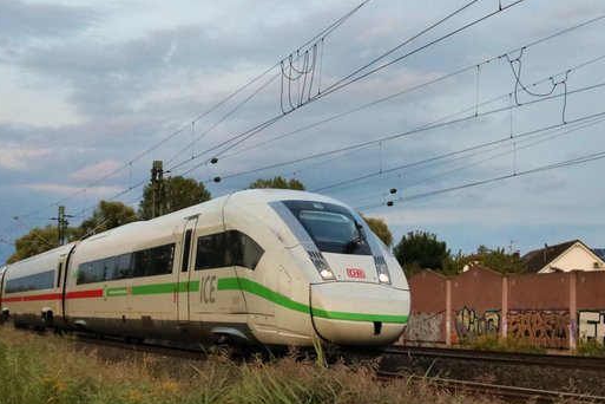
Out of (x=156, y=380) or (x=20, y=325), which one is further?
(x=20, y=325)

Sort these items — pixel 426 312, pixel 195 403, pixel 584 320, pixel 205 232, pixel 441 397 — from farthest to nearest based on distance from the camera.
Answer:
pixel 426 312, pixel 584 320, pixel 205 232, pixel 195 403, pixel 441 397

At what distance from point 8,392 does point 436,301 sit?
86.0 ft

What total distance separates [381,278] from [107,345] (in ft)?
40.3

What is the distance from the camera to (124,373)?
459 inches

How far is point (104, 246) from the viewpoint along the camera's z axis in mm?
26852

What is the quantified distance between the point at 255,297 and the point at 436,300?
24771 millimetres

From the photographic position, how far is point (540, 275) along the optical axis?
34.2 m

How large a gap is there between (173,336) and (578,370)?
333 inches

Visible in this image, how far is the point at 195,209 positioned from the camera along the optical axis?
64.4 ft

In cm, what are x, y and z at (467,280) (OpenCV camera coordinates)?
(673, 321, 3810)

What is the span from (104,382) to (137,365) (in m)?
1.65

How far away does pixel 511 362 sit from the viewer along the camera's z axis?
822 inches

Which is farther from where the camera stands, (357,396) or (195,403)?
(195,403)

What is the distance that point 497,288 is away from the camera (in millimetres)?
36113

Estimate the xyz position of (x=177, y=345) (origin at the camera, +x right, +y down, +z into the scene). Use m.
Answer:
(-2.93, 3.37, 22.09)

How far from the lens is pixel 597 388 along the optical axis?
17571 mm

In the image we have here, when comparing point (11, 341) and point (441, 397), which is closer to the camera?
point (441, 397)

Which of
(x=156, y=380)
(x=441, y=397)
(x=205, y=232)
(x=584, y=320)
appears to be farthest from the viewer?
(x=584, y=320)

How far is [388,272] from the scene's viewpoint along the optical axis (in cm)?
1611

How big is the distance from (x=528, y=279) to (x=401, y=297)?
19936 millimetres

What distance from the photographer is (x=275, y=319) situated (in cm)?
1545

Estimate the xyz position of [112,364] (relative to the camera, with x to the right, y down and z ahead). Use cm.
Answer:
(-281, 242, 1400)
